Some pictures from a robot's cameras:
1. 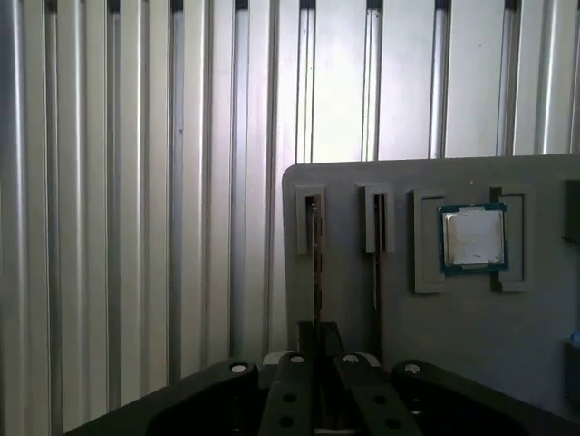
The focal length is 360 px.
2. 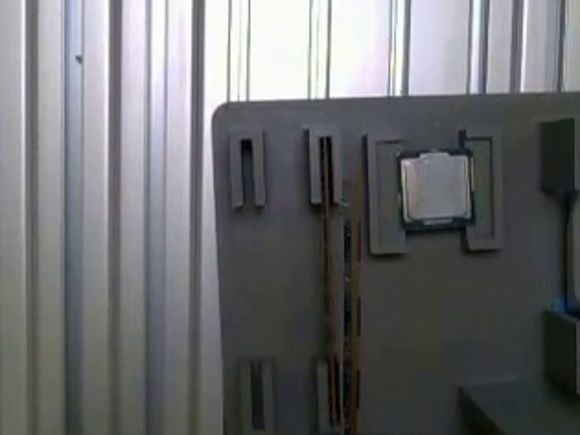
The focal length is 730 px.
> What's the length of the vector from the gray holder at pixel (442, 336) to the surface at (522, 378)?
Roughly 4.5 centimeters.
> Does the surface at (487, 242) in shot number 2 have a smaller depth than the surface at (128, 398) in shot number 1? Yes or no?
No.
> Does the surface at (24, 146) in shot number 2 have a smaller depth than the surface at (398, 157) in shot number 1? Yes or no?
No.
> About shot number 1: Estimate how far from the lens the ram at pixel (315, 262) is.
Roughly 19.8 centimeters.
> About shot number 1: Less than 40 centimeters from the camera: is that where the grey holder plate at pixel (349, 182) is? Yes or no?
Yes.
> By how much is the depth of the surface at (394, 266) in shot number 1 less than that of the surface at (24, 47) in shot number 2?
14.0 centimeters.
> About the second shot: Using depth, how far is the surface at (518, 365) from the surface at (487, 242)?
Roughly 6.5 centimeters.
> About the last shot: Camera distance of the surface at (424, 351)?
Roughly 35.4 centimeters.
